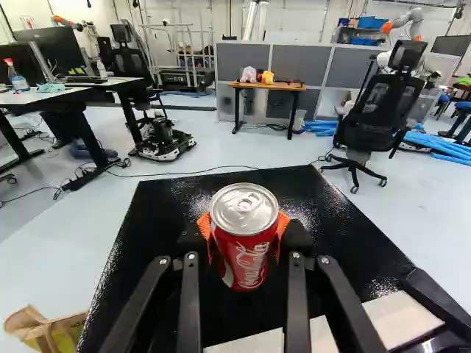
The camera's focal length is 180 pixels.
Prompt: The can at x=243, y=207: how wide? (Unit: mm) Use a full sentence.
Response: The real width of the can at x=243, y=207 is roughly 47 millimeters.

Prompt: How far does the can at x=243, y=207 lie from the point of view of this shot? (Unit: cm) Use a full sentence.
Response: The can at x=243, y=207 is at a depth of 13.7 centimeters.

